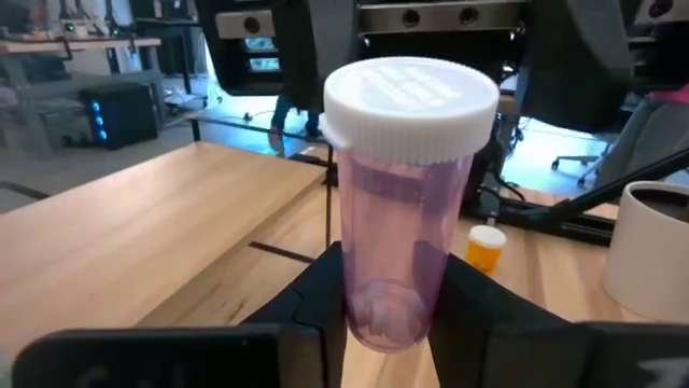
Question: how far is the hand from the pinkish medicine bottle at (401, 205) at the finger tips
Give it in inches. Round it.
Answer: 2

